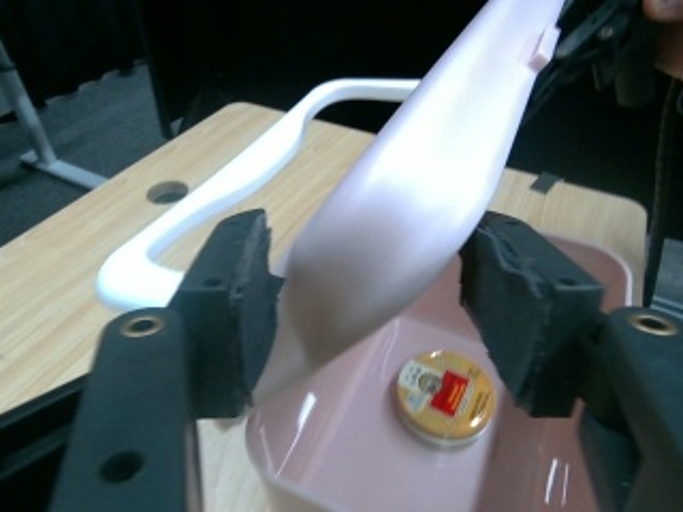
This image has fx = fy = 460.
Between the lid at pixel (415, 203) and the spot at (1, 154), what's the distance? Tell me briefly. My estimate is 225.2 cm.
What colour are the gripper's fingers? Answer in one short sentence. Your gripper's fingers are dark grey, almost black.
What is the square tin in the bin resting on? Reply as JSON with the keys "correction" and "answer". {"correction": "The tin is round, not square.", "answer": "the bottom of the bin"}
How much more depth does the spot at (1, 154) have than the spot at (583, 48)? Tell me briefly. My estimate is 156.8 cm.
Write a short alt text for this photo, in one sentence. A robot gripper holds a pale pink lid-like piece above an open container on a wooden table.
